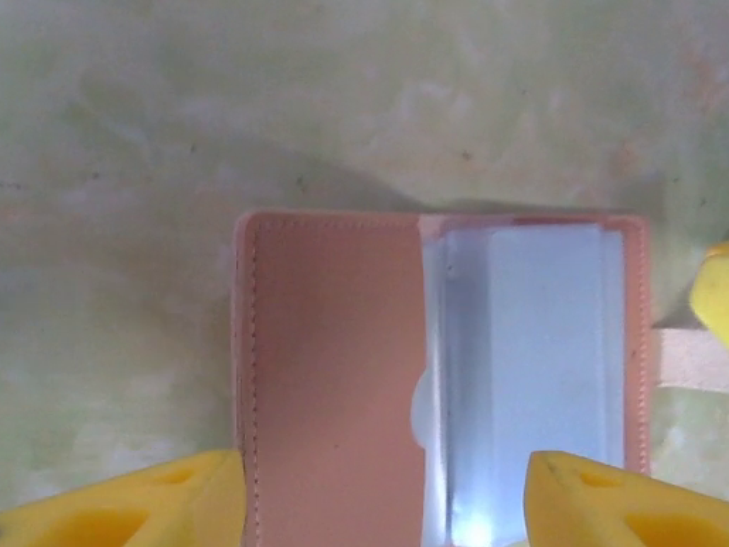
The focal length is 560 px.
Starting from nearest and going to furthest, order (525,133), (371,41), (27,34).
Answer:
(27,34)
(371,41)
(525,133)

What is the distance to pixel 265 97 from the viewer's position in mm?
147

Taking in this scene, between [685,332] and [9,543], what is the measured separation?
0.205m

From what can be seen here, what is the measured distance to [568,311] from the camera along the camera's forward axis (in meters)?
0.177

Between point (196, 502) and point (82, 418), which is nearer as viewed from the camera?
point (196, 502)

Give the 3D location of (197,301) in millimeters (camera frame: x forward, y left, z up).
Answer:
(144, 43, -7)

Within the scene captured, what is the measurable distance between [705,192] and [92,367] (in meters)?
0.218

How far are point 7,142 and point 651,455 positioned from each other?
22.8 centimetres

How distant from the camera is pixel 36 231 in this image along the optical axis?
0.130 m

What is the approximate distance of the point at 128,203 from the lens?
0.447ft

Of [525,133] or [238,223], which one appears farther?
[525,133]

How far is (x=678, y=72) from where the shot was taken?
0.658 ft

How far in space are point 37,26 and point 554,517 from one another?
0.145 metres

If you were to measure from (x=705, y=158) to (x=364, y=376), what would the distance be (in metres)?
0.161

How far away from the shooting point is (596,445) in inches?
7.33

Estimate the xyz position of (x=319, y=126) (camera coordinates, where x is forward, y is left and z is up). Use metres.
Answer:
(0.152, 0.012, 0.040)

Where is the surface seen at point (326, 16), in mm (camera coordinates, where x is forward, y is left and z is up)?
(151, 10, 70)

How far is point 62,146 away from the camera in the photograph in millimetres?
130

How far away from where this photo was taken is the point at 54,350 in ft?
0.435

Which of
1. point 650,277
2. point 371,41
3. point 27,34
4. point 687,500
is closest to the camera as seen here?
point 687,500

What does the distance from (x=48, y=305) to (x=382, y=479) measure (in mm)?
95

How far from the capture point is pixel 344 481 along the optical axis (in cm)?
14.4

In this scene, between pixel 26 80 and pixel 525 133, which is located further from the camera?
pixel 525 133
